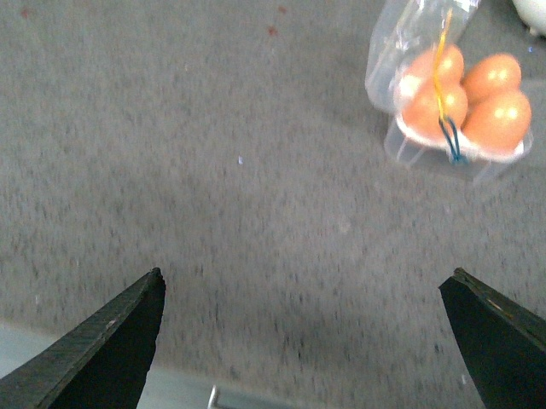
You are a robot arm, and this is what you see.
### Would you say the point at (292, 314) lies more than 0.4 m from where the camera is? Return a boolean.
False

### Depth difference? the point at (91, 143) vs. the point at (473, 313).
Just about 0.172 m.

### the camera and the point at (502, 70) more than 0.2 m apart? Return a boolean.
True

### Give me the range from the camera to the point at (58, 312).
About 0.193 m.

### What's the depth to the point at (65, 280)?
Roughly 0.203 m from the viewpoint.

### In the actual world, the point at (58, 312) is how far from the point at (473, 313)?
I get 0.206 m.

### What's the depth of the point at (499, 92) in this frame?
It's roughly 0.246 m from the lens.

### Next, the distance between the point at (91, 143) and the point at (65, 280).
approx 0.110 m

